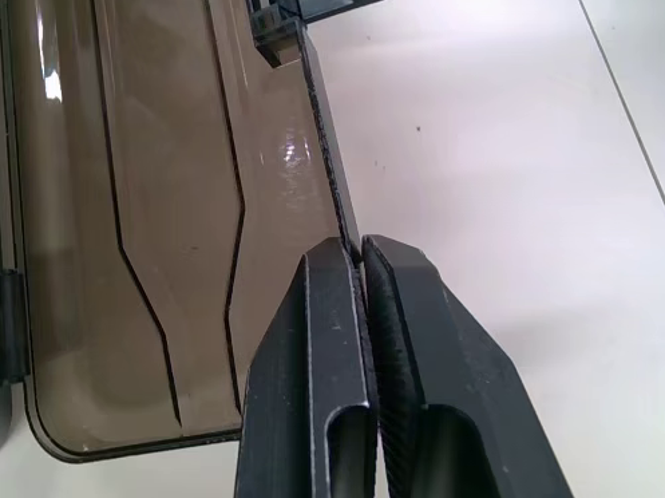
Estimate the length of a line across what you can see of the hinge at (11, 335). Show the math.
True size ≈ 2.9 cm
Endpoints: (7, 269), (14, 381)
Size in the image = sqrt((14 - 7)^2 + (381 - 269)^2) = 112 px
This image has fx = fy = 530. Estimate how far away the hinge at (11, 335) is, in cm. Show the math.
Distance from the camera = focal length * true size / size in the image = 530 * 2.9 / 112 = 13.7 cm
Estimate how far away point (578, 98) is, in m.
0.22
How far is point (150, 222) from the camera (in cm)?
14.1
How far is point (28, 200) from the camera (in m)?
0.15
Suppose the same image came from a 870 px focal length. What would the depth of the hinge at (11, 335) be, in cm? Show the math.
Distance from the camera = focal length * true size / size in the image = 870 * 2.9 / 112 = 22.5 cm
